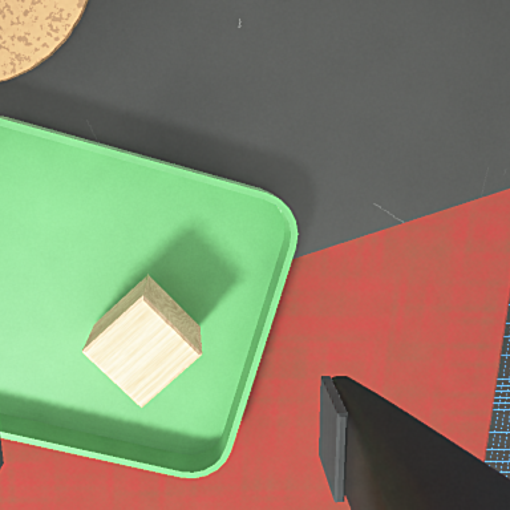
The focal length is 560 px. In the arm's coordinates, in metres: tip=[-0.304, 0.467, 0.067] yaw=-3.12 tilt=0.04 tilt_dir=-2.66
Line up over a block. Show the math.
Block: at (144, 341)
Spot straight below the gripper: (172, 260)
Offset right in the picture ≈ -0.011 m
Offset up in the picture ≈ -0.023 m
Picture right, in the arm's axes = (cos(yaw), sin(yaw)) = (cos(-3.12), sin(-3.12)) = (-1.000, -0.022)
Picture up, in the arm's axes = (-sin(yaw), cos(yaw)) = (0.022, -1.000)
Move = offset right × picture right + offset up × picture up = -0.011 × (-1.000, -0.022) + (-0.023) × (0.022, -1.000) = (0.010, 0.023) m
Target = tip + move = (-0.304, 0.467) + (0.010, 0.023) = (-0.294, 0.490) m
Distance to move = √(0.010² + 0.023²) = 0.025 m
Lined up before moving (within 0.02 m)? 0.025 ≥ 0.02, so no
